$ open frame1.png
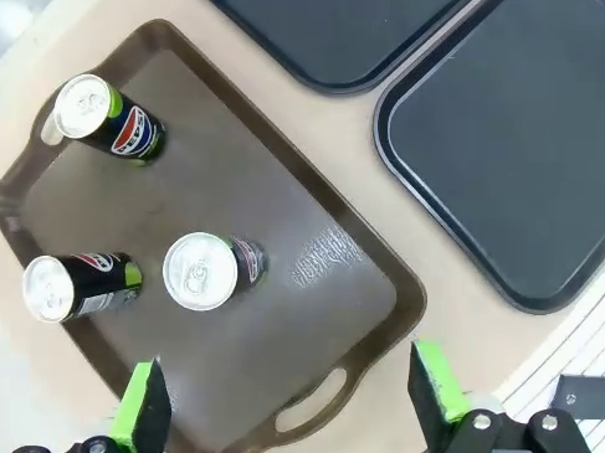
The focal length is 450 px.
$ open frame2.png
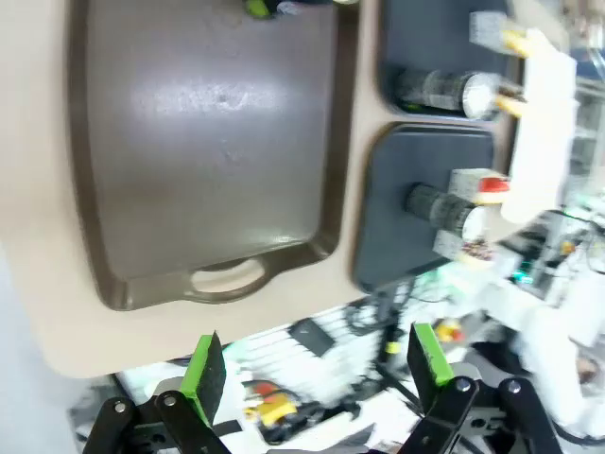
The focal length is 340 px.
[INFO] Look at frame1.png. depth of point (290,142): 15.3 inches
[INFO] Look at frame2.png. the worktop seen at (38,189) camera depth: 9.5 inches
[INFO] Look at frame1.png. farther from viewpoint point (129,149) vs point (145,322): Point (145,322)
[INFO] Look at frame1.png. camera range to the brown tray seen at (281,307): 15.8 inches
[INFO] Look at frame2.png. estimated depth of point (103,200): 11.0 inches
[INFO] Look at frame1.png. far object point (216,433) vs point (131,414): Point (216,433)
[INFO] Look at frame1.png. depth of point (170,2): 16.8 inches
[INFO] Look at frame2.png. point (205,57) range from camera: 11.0 inches
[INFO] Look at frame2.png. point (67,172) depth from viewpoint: 10.0 inches
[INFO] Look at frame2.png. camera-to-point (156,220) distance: 12.5 inches
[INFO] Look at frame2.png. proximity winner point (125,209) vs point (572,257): Point (125,209)
